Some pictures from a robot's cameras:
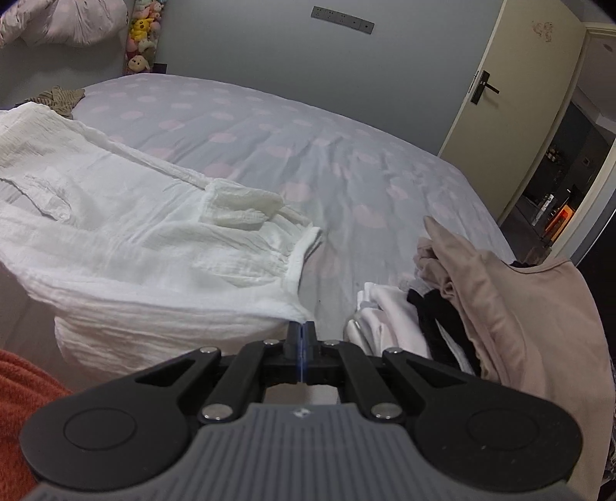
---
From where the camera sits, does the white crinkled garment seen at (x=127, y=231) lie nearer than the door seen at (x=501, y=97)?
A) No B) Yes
B
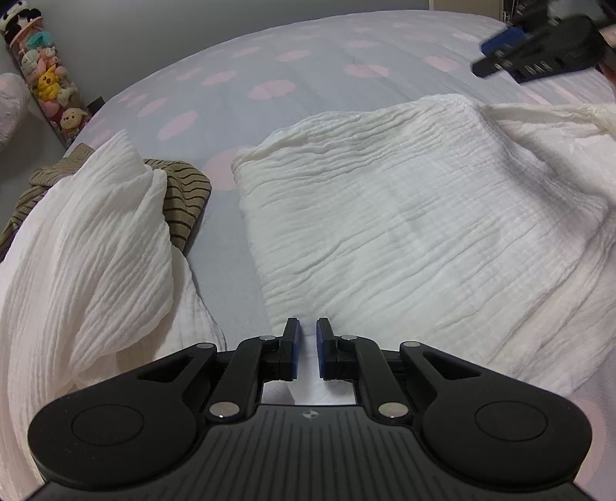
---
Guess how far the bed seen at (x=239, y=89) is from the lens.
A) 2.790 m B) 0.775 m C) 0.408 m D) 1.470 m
C
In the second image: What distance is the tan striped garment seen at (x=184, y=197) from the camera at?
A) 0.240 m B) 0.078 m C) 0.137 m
A
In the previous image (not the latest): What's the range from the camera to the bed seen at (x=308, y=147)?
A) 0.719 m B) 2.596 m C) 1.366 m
A
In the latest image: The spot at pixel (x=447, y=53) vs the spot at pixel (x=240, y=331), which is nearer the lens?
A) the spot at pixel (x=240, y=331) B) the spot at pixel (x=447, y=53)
A
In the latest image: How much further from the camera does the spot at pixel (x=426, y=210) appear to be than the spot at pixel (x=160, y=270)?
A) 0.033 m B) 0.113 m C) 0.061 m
A
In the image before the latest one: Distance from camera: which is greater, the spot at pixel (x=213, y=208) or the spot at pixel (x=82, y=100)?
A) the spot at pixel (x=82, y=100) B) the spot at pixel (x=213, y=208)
A
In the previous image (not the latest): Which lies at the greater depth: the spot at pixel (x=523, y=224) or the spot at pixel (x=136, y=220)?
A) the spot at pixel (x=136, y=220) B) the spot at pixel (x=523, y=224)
B
